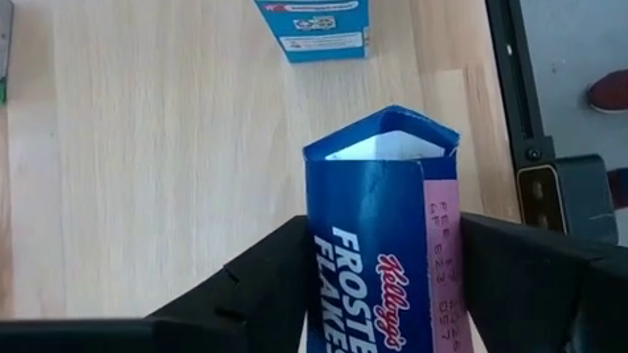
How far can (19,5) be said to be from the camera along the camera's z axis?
30.0cm

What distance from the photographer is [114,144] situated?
24.0 centimetres

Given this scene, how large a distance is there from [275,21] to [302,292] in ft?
0.393

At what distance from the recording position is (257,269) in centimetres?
7.6

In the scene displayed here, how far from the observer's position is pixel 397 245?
0.091m

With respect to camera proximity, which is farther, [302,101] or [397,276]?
[302,101]

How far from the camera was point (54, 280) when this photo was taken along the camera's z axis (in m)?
0.283

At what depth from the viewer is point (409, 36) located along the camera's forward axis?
0.223 m

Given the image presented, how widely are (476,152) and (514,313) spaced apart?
191 millimetres

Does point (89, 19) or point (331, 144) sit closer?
point (331, 144)

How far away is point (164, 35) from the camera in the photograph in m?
0.242

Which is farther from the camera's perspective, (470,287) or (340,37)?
(340,37)

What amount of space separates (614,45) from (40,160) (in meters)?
1.271

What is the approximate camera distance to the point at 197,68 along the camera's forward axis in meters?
0.239

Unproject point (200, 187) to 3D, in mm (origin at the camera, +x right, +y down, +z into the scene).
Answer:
(-61, 6, 234)

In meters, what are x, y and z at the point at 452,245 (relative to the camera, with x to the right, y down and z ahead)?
(0.031, 0.015, 0.094)

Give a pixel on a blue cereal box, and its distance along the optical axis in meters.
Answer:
[378,249], 0.091 meters

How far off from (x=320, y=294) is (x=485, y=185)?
18.1cm
